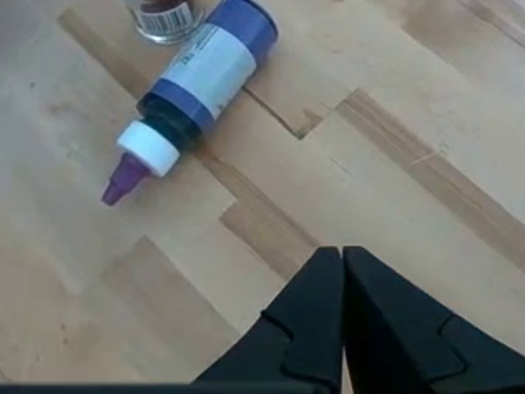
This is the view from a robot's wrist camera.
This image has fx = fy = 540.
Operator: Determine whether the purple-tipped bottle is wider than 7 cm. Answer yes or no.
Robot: No
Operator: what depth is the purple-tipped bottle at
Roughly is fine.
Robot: Around 26 cm.
